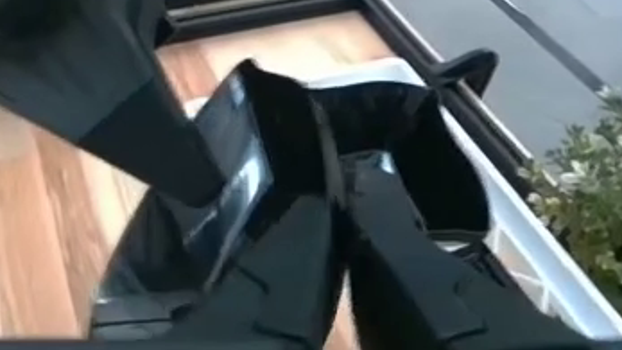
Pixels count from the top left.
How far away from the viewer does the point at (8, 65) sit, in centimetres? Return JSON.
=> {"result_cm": 15.6}
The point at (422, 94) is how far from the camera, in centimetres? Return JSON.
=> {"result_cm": 28.3}
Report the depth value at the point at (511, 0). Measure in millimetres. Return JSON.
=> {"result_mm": 2364}
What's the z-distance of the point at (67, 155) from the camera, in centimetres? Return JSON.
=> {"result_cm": 45.8}
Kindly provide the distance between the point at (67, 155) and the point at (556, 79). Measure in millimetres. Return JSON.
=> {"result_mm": 1964}
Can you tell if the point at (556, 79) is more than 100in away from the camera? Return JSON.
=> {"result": false}
